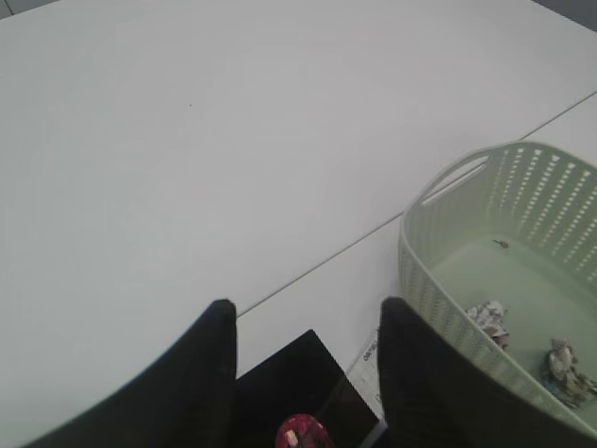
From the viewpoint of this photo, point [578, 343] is 13.5 in away.
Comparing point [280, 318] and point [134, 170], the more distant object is point [134, 170].
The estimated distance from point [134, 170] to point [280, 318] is 8.7 in.
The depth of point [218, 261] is 15.6 in.
